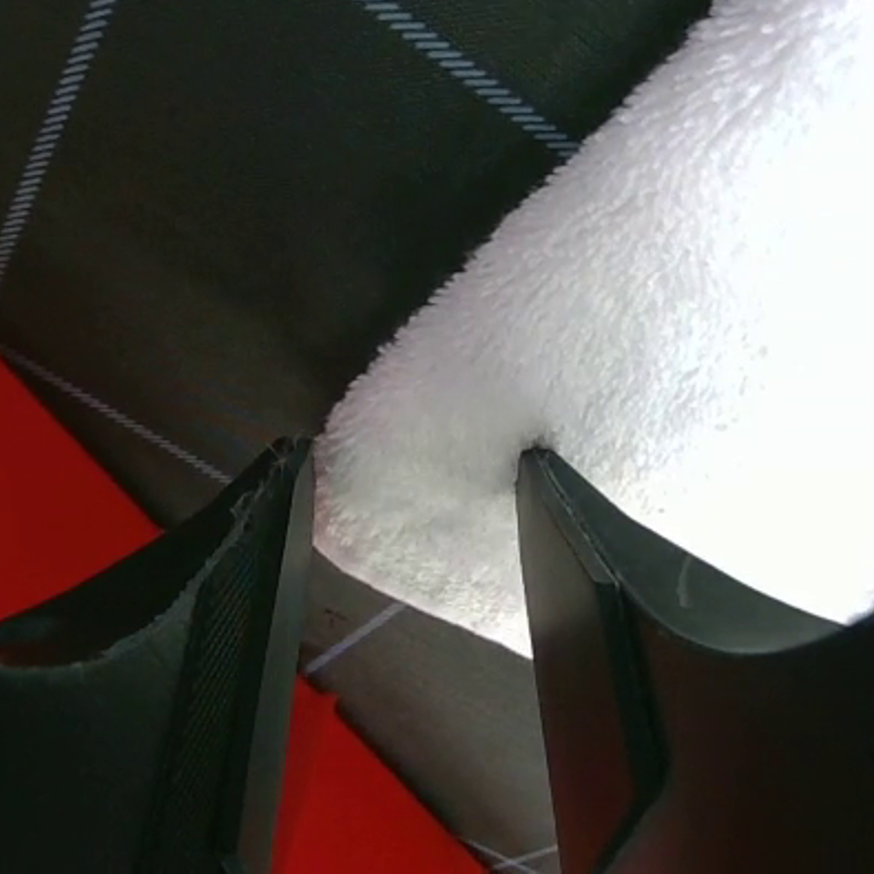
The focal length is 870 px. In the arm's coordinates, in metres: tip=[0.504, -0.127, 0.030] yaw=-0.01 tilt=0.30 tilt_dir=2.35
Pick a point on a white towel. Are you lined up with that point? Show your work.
White towel: pixel (817, 308)
Going straight down, the gripper lands at: (416, 445)
Offset right in the picture ≈ 0.058 m
Offset up in the picture ≈ 0.036 m
Picture right, in the arm's axes = (cos(yaw), sin(yaw)) = (cos(-0.01), sin(-0.01)) = (1.000, -0.010)
Picture up, in the arm's axes = (-sin(yaw), cos(yaw)) = (0.010, 1.000)
Move = offset right · picture right + offset up · picture up = 0.058 · (1.000, -0.010) + 0.036 · (0.010, 1.000) = (0.058, 0.035) m
Goal = tip + move = (0.504, -0.127) + (0.058, 0.035) = (0.562, -0.092) m
Distance to move = √(0.058² + 0.035²) = 0.068 m
Lined up (within 0.02 m)? 0.068 ≥ 0.02, so no
